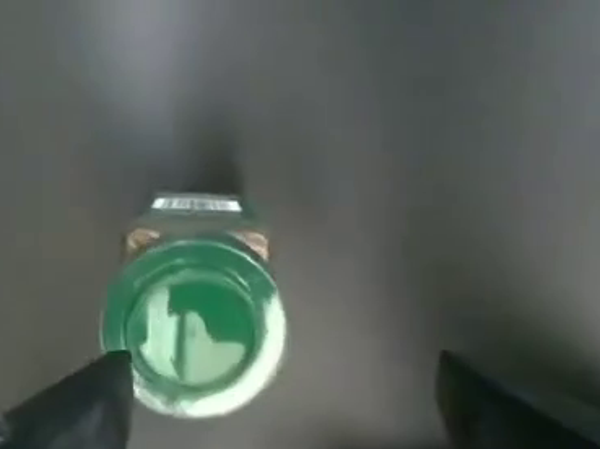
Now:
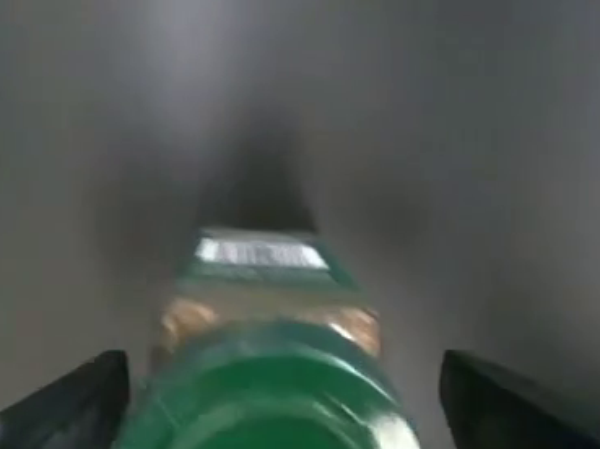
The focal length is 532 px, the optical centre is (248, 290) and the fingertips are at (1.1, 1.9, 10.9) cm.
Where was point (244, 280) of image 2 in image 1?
[181, 217]
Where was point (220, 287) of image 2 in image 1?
[164, 220]
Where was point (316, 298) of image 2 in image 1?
[228, 224]
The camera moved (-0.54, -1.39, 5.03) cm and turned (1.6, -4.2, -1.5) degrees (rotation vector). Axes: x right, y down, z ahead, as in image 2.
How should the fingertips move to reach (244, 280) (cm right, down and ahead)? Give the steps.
In image 1: (181, 217)
Lens distortion: small
Corrected for the turn = (181, 217) rotated by (-1.6, 4.2, 1.5) degrees = (222, 231)
Parallax in y = 231 − 280 = -49 px
Pixels from centre = 231 − 290 = -59 px
Depth = (focal length × move down − pixels from centre × move ahead) / parallax = (532 × (-1.39) − (-59) × 5.03) / (-49) = (-739.48 − (-296.77)) / (-49) = -442.71 / (-49) = 9.0 cm
Right of the camera = (x − centre x) × depth / focal length = (244 − 248) × 9.0 / 532 = -0.1 cm
Down from the camera = (y − centre y) × depth / focal length = (280 − 290) × 9.0 / 532 = -0.2 cm
From the fingertips = (right, down, depth) − fingertips = (-0.1, -0.2, 9.0) − (1.1, 1.9, 10.9) = (-1.2, -2.1, -1.9) cm
Between the fingers? no
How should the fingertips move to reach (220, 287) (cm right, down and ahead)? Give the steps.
In image 1: (164, 220)
Lens distortion: small
Corrected for the turn = (164, 220) rotated by (-1.6, 4.2, 1.5) degrees = (205, 234)
Parallax in y = 234 − 287 = -53 px
Pixels from centre = 234 − 290 = -56 px
Depth = (focal length × move down − pixels from centre × move ahead) / parallax = (532 × (-1.39) − (-56) × 5.03) / (-53) = (-739.48 − (-281.68)) / (-53) = -457.8 / (-53) = 8.6 cm
Right of the camera = (x − centre x) × depth / focal length = (220 − 248) × 8.6 / 532 = -0.5 cm
Down from the camera = (y − centre y) × depth / focal length = (287 − 290) × 8.6 / 532 = 0.0 cm
From the fingertips = (right, down, depth) − fingertips = (-0.5, 0.0, 8.6) − (1.1, 1.9, 10.9) = (-1.6, -1.9, -2.3) cm
Between the fingers? no
